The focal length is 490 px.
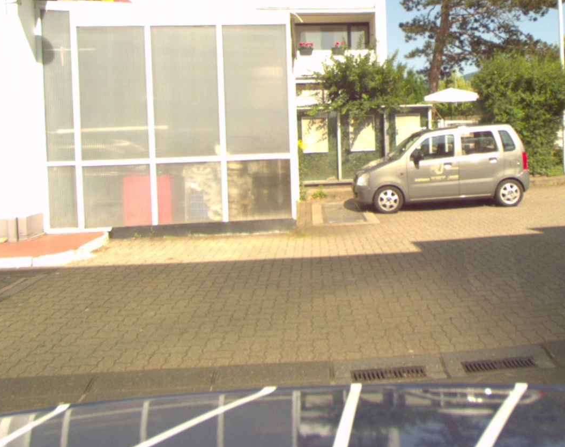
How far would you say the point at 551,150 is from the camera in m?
11.6

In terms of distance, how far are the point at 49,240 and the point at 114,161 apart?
146cm

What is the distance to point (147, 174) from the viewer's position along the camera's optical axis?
24.8 feet

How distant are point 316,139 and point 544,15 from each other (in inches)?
560

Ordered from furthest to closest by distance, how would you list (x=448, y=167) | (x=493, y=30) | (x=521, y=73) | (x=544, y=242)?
(x=493, y=30) > (x=521, y=73) > (x=448, y=167) > (x=544, y=242)

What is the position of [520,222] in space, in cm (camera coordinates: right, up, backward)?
(408, -2, -794)

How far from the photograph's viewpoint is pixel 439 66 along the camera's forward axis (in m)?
20.0

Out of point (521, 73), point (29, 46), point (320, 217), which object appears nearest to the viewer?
point (29, 46)

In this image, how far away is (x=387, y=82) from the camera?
1123cm

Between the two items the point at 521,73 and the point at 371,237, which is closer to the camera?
the point at 371,237

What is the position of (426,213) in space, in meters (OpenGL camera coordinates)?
(2.96, 0.19, -9.67)

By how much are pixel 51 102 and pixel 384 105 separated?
23.7 ft

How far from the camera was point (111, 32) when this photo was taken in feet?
23.6

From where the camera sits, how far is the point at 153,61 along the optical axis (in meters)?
7.29

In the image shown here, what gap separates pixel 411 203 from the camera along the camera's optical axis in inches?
357

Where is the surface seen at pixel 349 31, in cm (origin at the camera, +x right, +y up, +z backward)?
(286, 814, -1965)

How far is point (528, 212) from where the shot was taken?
8721mm

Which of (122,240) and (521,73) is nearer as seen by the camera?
(122,240)

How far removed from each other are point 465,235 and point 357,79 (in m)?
5.14

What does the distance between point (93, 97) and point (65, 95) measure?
1.33 feet

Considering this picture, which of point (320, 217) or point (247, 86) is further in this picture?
point (320, 217)

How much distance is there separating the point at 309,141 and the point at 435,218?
13.4ft

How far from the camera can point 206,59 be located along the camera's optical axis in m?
7.24
